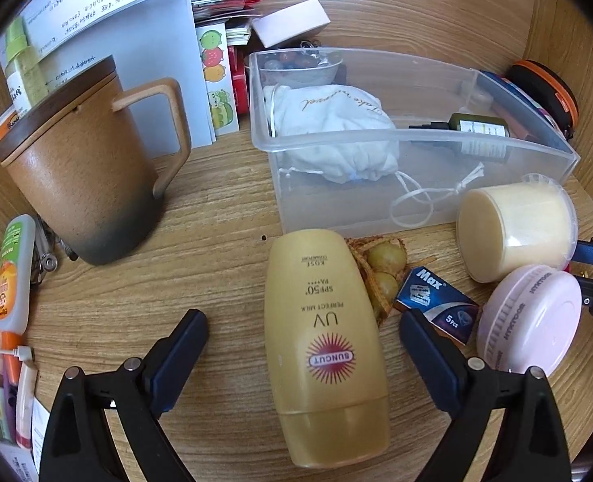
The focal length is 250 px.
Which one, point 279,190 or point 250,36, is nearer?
point 279,190

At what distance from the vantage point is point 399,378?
96 millimetres

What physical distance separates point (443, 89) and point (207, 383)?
0.330 metres

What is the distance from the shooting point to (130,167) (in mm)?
112

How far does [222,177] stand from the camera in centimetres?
17.8

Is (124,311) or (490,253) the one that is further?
(124,311)

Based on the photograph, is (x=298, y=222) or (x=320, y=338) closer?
(x=320, y=338)

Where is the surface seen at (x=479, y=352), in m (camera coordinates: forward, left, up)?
(0.083, -0.085, -0.052)

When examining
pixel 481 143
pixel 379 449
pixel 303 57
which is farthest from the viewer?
pixel 303 57

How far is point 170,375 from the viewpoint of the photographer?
70 mm

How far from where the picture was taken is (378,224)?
134mm

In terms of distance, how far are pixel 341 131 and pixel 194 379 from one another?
124mm

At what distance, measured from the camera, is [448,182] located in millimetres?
111

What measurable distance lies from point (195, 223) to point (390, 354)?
13.8cm

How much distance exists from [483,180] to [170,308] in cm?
19.4

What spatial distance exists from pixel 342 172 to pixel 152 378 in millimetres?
102

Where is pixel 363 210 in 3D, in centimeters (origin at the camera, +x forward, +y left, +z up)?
(12.0, -3.3, 1.5)

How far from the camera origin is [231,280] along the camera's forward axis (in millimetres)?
129

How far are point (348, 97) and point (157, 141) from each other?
0.563 ft

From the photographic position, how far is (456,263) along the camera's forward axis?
13.0 cm

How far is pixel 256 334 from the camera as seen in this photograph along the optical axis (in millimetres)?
112

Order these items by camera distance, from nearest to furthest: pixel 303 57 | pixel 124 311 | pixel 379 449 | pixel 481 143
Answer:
pixel 379 449
pixel 481 143
pixel 124 311
pixel 303 57

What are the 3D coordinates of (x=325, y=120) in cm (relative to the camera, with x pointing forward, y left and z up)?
(14.2, -1.8, 7.6)
